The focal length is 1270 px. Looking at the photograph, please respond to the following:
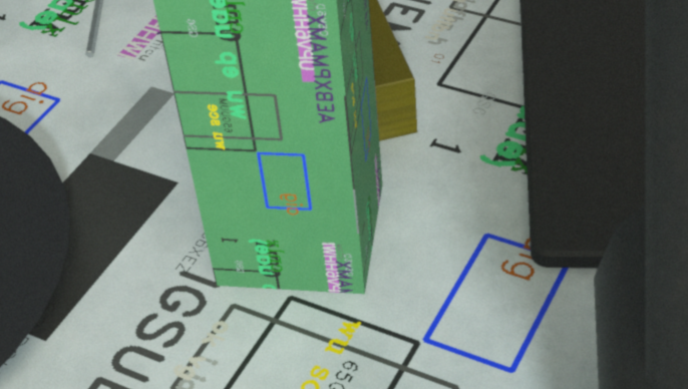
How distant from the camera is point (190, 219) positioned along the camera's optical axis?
2.125ft

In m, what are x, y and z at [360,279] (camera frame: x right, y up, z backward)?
(0.008, -0.040, -0.595)

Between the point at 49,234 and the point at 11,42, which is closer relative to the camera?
the point at 49,234

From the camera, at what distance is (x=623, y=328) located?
33.0 cm

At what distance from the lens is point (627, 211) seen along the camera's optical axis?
0.612 m

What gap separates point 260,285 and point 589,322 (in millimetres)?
155

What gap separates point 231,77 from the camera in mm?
517

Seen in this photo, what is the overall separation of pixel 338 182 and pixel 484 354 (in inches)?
4.08

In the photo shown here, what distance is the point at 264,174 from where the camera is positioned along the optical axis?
21.82 inches

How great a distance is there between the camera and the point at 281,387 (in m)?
0.568

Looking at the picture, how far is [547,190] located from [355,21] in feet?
0.495

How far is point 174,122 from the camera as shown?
2.302ft

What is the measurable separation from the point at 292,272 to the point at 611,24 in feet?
0.815

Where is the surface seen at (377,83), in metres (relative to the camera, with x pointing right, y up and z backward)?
(0.017, 0.057, -0.652)

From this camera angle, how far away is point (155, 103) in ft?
2.343

